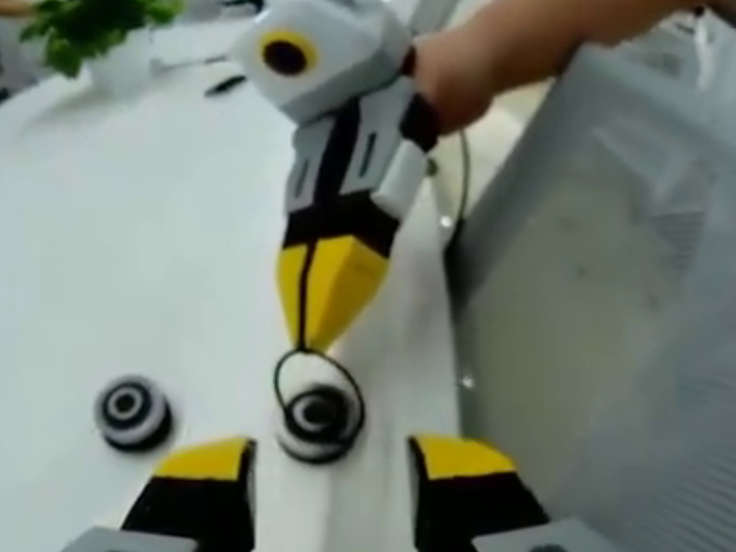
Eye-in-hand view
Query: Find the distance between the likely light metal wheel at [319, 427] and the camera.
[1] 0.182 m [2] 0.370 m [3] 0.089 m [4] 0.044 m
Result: 1
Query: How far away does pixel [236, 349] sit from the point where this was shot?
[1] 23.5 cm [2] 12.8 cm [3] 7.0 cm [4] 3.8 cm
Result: 1
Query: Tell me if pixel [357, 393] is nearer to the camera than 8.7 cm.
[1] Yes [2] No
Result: 2
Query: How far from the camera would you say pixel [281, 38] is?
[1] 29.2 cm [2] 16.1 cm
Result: 2
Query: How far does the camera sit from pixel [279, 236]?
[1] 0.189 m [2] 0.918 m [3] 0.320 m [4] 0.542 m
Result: 3
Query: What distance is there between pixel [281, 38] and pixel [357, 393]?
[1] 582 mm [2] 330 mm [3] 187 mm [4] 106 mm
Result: 3
